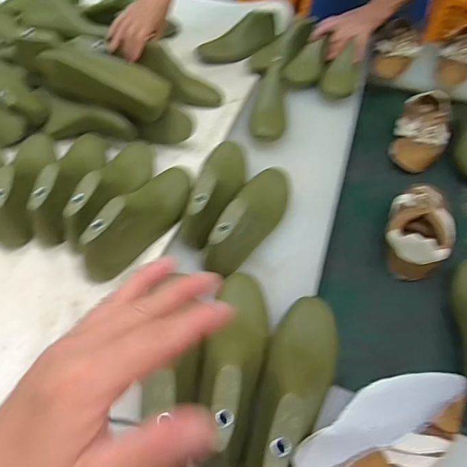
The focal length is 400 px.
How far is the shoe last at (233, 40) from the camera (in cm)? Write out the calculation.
Endpoints: (201, 61), (273, 13)
Real span ≈ 21.7 cm
Apparent span = √((273 − 201)² + (61 − 13)²) = 87 px
Depth = focal length × real span ÷ apparent span = 400 × 21.7 ÷ 87 = 99.8 cm
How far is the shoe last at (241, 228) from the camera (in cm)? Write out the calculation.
Endpoints: (287, 174), (205, 270)
Real span ≈ 19.4 cm
Apparent span = √((287 − 205)² + (270 − 174)²) = 126 px
Depth = focal length × real span ÷ apparent span = 400 × 19.4 ÷ 126 = 61.6 cm
